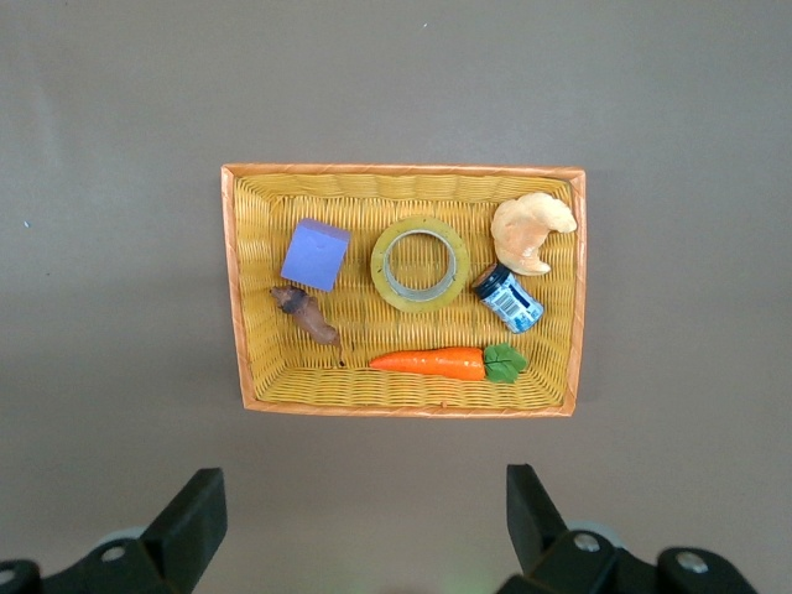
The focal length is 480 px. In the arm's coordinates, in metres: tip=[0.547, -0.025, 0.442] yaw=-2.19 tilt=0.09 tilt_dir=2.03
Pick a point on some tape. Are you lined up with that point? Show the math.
Tape: pixel (408, 300)
Spot straight below the gripper: (401, 279)
Offset right in the image ≈ 0.010 m
Offset up in the image ≈ -0.019 m
Image right, in the arm's axes = (cos(yaw), sin(yaw)) = (cos(-2.19), sin(-2.19)) = (-0.580, -0.814)
Image up, in the arm's axes = (-sin(yaw), cos(yaw)) = (0.814, -0.580)
Move = offset right * image right + offset up * image up = 0.010 * (-0.580, -0.814) + (-0.019) * (0.814, -0.580) = (-0.021, 0.003) m
Goal = tip + move = (0.547, -0.025) + (-0.021, 0.003) = (0.526, -0.022) m
Distance to move = sqrt((-0.021)^2 + 0.003^2) = 0.021 m
Lined up (within 0.02 m)? 0.021 >= 0.02, so no
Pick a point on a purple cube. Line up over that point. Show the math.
Purple cube: pixel (314, 256)
Spot straight below the gripper: (401, 279)
Offset right in the image ≈ -0.093 m
Offset up in the image ≈ 0.036 m
Image right, in the arm's axes = (cos(yaw), sin(yaw)) = (cos(-2.19), sin(-2.19)) = (-0.580, -0.814)
Image up, in the arm's axes = (-sin(yaw), cos(yaw)) = (0.814, -0.580)
Move = offset right * image right + offset up * image up = -0.093 * (-0.580, -0.814) + 0.036 * (0.814, -0.580) = (0.083, 0.055) m
Goal = tip + move = (0.547, -0.025) + (0.083, 0.055) = (0.630, 0.030) m
Distance to move = sqrt(0.083^2 + 0.055^2) = 0.100 m
Lined up before moving (within 0.02 m)? 0.100 >= 0.02, so no
